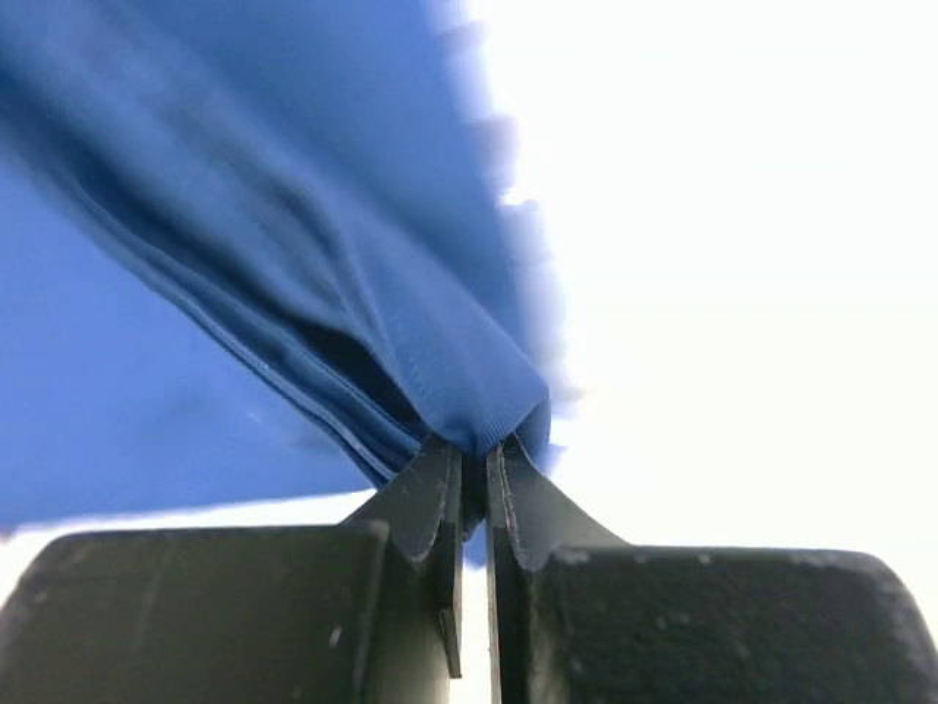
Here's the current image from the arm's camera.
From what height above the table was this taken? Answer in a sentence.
It's 25.1 cm up.
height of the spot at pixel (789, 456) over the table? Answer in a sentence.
It's 0.0 cm up.
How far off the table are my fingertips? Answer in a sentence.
I'd estimate 11.1 cm.
